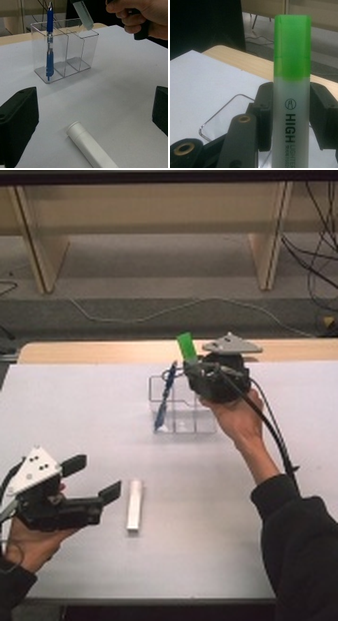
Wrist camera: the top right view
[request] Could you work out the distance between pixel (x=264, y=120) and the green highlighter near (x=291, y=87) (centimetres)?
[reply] 2.2 centimetres.
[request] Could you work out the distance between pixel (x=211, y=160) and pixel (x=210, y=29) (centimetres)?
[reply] 124.8 centimetres.
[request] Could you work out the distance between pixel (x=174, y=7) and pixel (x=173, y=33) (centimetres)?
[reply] 15.1 centimetres.
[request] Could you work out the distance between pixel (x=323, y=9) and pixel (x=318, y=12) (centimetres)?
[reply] 5.7 centimetres.
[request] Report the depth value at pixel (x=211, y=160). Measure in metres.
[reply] 0.065 metres.
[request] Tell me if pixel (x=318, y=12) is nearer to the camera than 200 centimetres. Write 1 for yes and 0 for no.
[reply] 1
